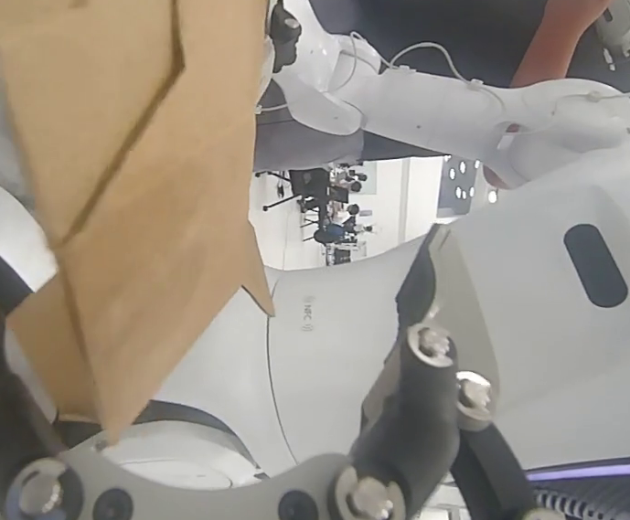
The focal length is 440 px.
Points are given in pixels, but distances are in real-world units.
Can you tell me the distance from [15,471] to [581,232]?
1.335 feet

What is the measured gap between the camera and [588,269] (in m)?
0.363

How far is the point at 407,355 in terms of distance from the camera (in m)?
0.093

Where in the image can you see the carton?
(132, 91)

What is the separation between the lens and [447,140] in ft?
1.946

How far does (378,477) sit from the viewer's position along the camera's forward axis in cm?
7.2

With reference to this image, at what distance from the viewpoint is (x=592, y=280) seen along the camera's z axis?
0.358 metres

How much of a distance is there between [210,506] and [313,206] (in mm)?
5733

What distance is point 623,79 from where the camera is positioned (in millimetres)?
953

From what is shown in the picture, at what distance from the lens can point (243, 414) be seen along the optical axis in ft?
1.397

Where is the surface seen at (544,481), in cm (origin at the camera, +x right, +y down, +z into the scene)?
(15.8, 15.4, 35.9)

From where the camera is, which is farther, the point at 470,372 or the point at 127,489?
the point at 470,372

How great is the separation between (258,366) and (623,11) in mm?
999

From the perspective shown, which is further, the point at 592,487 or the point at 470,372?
the point at 592,487

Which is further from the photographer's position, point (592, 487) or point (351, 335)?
point (351, 335)

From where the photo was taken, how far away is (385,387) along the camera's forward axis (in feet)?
0.306

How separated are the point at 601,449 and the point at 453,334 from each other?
0.295 meters

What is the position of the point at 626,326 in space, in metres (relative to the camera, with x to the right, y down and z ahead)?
(0.199, 0.042, 0.332)
